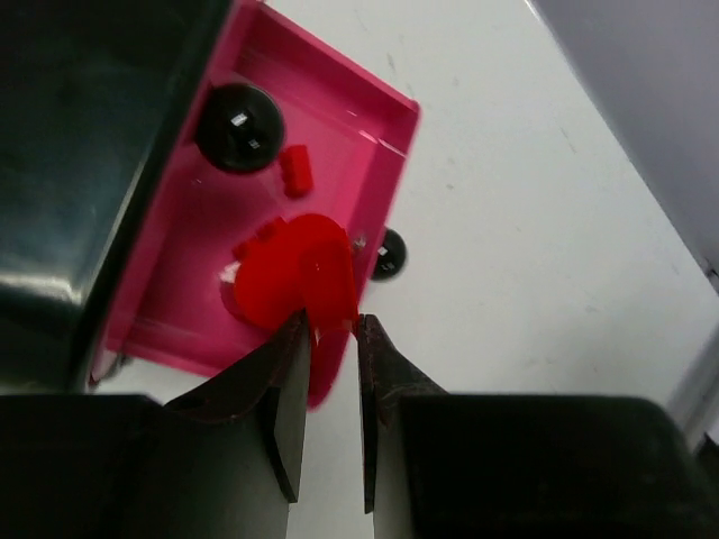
point x=299, y=294 z distance from camera (centimetres) ... 20
point x=634, y=326 observed depth (centimetres) ... 42
the red brick at x=329, y=276 distance from viewpoint (centimetres) ... 14
farther from lens, point x=603, y=244 or point x=237, y=252 ... point x=603, y=244
